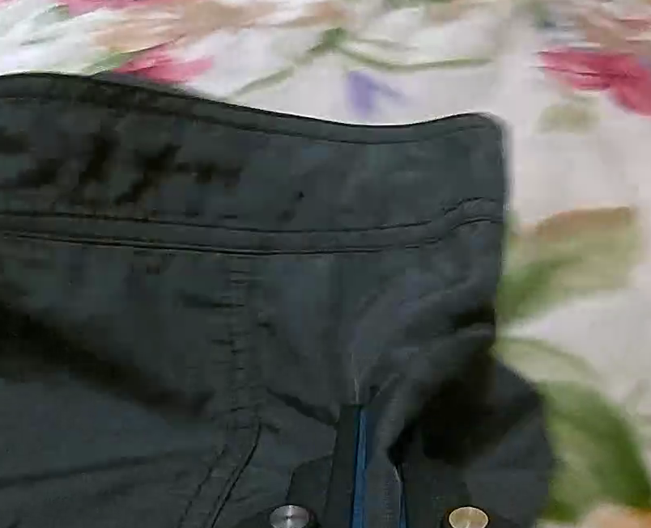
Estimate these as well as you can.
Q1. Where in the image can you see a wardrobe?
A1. I can't spot any wardrobe.

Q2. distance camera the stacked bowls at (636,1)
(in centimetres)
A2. I can't find the stacked bowls in this picture.

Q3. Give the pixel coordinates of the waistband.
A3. (235,158)

